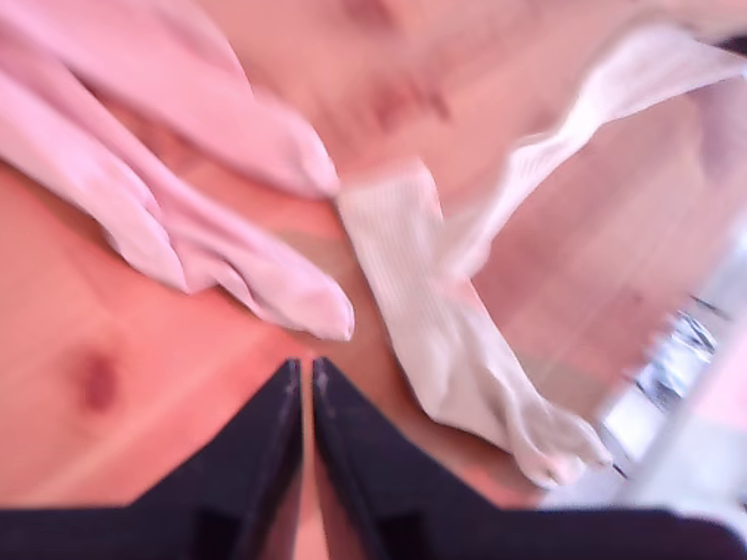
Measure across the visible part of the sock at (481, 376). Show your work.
Real size ≈ 20.5 cm
Endpoints: (359, 186), (552, 487)
Apparent size = √((552 − 359)² + (487 − 186)²) = 358 px
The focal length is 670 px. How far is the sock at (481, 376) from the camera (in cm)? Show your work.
Depth = focal length × real size / apparent size = 670 × 20.5 / 358 = 38.4 cm
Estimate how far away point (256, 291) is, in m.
0.38
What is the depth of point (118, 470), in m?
0.33
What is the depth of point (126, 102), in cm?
42.4
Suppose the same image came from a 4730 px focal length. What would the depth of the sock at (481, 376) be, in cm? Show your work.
Depth = focal length × real size / apparent size = 4730 × 20.5 / 358 = 270.9 cm
